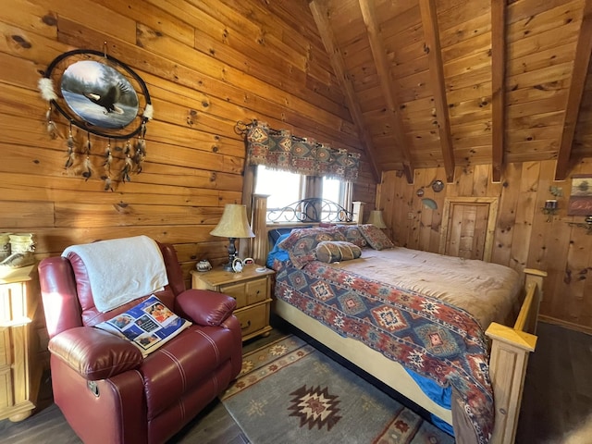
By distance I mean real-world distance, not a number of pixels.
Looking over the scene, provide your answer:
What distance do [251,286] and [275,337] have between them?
61 centimetres

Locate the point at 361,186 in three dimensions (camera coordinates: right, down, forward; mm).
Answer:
(1138, -621, 4270)

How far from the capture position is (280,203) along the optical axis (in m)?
3.20

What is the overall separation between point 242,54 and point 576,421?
3934 mm

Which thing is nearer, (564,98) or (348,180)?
(564,98)

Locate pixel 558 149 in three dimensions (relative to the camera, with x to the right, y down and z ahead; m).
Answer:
(3.06, -0.85, 2.85)

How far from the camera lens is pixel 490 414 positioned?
45.4 inches

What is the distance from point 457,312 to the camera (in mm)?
1414

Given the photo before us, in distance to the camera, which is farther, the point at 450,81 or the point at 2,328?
the point at 450,81

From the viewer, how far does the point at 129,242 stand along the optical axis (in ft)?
5.66

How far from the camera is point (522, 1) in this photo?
2.16 metres

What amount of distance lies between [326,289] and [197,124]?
1.89 m

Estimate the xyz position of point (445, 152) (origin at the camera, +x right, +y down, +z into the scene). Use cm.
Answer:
(208, -97, 341)

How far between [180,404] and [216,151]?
6.63ft

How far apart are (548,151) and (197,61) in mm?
4037

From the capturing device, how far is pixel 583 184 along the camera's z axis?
2809 mm

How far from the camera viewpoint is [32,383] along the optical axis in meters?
1.46

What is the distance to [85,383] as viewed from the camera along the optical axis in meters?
1.17

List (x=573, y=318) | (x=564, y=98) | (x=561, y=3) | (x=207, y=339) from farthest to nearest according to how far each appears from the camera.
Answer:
(x=573, y=318) → (x=564, y=98) → (x=561, y=3) → (x=207, y=339)

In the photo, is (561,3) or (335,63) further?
(335,63)

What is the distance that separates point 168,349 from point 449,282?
1.97 meters

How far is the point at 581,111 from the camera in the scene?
8.28ft

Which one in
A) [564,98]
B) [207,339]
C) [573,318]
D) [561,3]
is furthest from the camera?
[573,318]
